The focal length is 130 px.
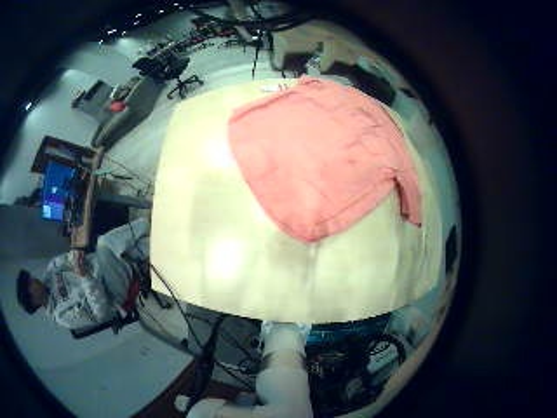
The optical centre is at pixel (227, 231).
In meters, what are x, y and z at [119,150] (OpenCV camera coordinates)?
(-2.365, -1.773, 1.993)

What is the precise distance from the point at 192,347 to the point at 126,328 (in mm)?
1644

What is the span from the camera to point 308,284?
24.5cm

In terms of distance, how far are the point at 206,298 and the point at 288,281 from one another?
0.213 meters

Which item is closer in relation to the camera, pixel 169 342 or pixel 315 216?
pixel 315 216

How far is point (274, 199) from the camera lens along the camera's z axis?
10.80 inches

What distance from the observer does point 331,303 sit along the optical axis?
222 mm

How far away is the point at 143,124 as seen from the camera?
1738 mm

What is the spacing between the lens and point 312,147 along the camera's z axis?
0.238 metres

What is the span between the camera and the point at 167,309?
1.348m

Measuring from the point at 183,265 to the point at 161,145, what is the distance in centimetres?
189.3

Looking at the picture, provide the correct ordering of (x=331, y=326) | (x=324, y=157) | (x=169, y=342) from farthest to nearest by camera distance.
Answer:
(x=169, y=342) > (x=331, y=326) > (x=324, y=157)

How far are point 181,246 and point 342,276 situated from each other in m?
0.408

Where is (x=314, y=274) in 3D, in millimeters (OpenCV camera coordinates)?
(187, 92, 242)

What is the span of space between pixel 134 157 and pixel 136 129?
0.865 meters

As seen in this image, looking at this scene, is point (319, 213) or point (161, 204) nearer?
point (319, 213)

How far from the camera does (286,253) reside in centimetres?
26.4

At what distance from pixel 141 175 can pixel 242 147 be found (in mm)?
1895

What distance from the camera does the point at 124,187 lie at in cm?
168.6

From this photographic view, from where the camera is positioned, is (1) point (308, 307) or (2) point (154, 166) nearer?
(1) point (308, 307)

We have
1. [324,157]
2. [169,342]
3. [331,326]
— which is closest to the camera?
[324,157]

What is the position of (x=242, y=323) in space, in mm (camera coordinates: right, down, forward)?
(60, 363, 450)

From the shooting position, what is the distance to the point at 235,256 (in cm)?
30.2
